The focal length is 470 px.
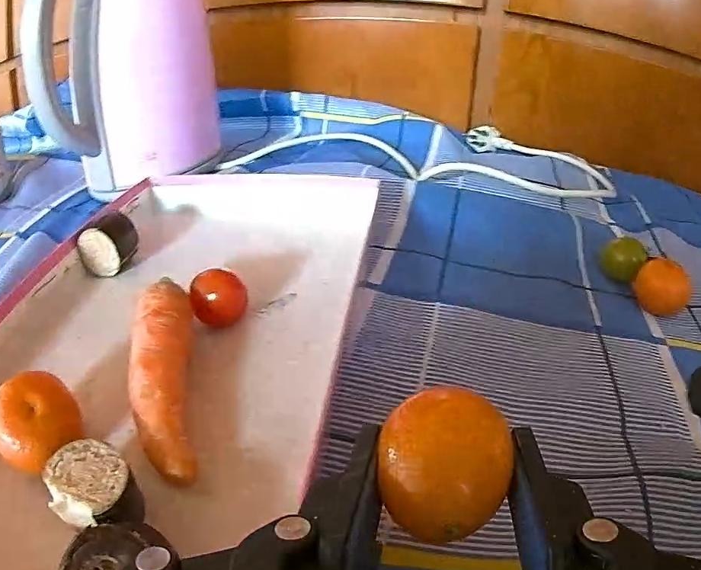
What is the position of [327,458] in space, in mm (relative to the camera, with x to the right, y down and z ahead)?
(-10, 64, 167)

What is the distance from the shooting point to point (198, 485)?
153 millimetres

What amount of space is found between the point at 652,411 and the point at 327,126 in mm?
452

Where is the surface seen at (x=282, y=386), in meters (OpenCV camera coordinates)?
(-0.030, 0.043, 0.196)

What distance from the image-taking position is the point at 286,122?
0.532 metres

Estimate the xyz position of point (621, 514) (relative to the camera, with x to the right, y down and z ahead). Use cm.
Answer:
(9.8, 8.6, 13.7)

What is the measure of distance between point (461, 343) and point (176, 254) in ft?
0.628

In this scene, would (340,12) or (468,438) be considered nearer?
(468,438)

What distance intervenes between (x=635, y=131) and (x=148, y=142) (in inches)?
20.40

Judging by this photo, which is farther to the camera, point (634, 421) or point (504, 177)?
point (504, 177)

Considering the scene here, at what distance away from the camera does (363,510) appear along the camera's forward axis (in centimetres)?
8.5

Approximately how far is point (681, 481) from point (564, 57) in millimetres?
464

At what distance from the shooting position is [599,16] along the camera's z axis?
402 millimetres

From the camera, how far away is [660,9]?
1.221ft

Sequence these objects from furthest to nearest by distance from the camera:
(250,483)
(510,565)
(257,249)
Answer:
(257,249) → (250,483) → (510,565)

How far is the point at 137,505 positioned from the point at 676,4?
62.5 cm

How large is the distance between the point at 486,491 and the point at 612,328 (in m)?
0.196

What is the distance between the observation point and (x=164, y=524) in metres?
0.139

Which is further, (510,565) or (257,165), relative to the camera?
(257,165)

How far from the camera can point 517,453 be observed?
0.099m

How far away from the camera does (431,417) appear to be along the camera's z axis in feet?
0.329

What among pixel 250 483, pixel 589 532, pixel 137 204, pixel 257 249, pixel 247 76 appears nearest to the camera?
pixel 589 532

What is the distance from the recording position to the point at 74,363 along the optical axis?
0.208 m
